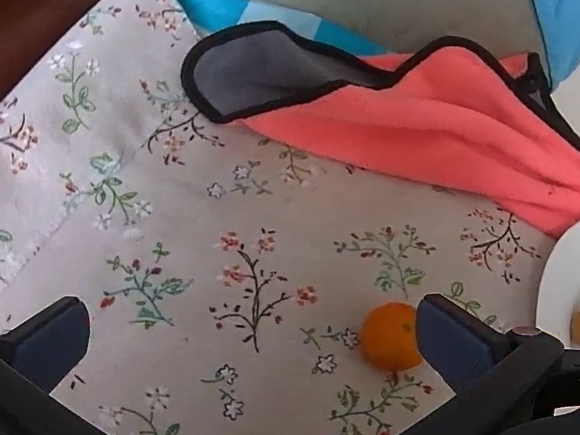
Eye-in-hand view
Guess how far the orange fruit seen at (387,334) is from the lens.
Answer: 226 mm.
